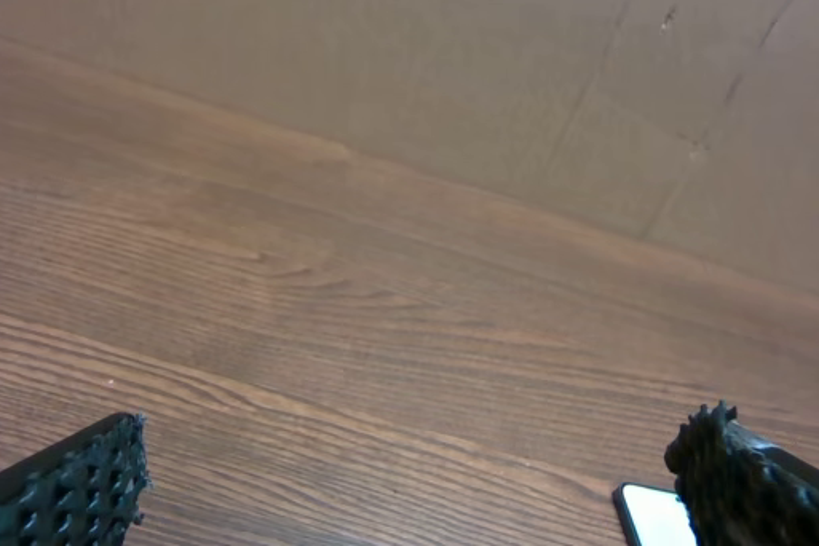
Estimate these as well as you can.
The side offset from the fingertips to the phone near (652,508) works out to 5.7in right.
The camera sees the phone near (652,508) at a depth of 11.4in.
In the gripper frame, the phone near (652,508)'s up/down displacement from the approach line is 7.1in down.
